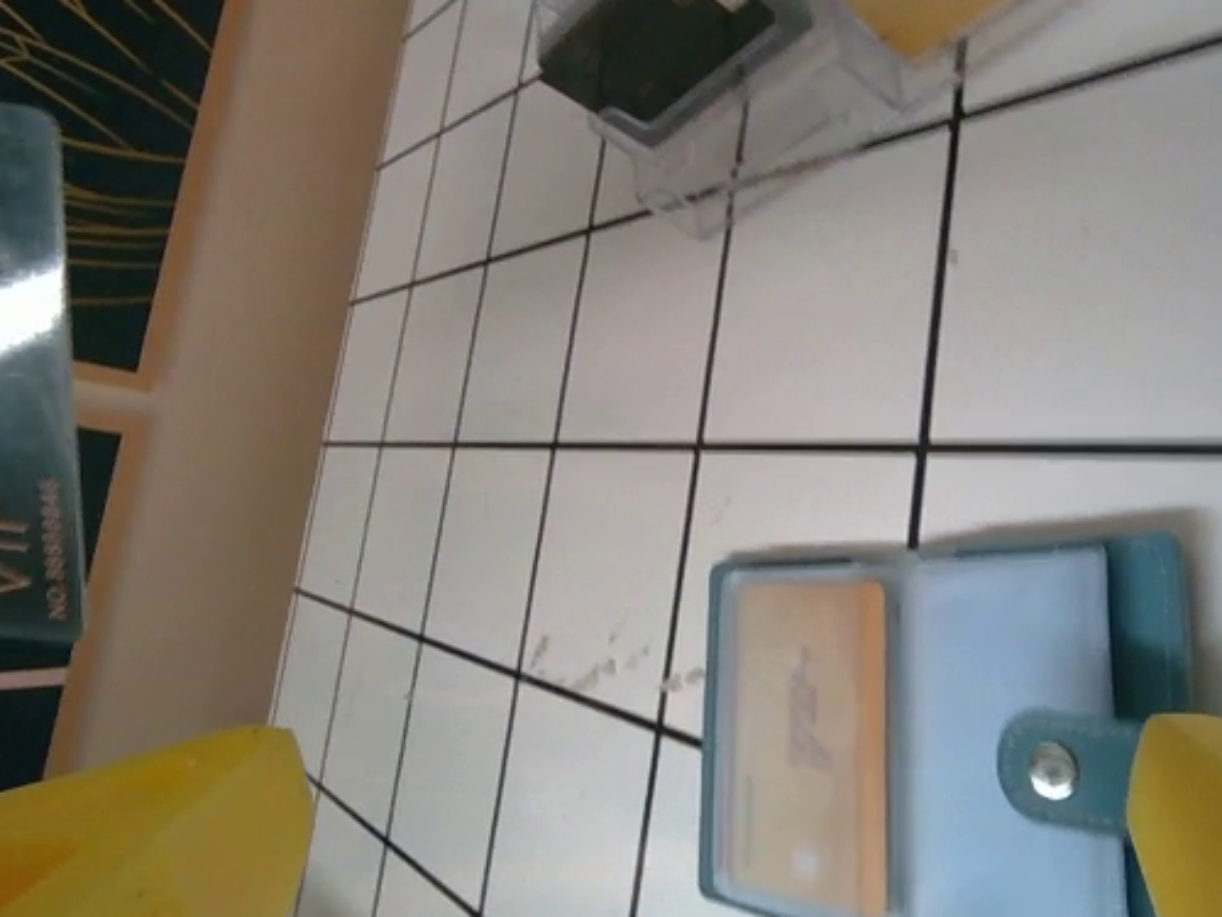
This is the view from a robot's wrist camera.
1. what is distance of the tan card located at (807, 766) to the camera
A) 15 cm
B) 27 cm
B)
